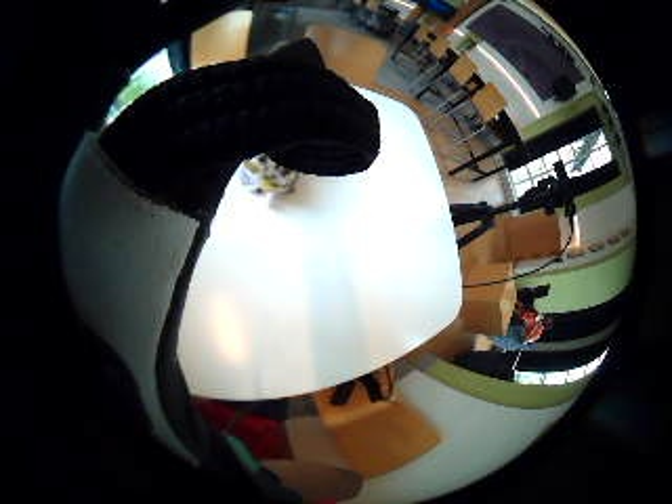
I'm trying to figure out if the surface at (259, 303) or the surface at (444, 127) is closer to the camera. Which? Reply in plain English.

The surface at (259, 303), it seems.

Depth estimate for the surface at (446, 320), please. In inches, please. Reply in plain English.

That's 13.8 inches.

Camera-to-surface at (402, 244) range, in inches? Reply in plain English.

I'd say 12.8 inches.

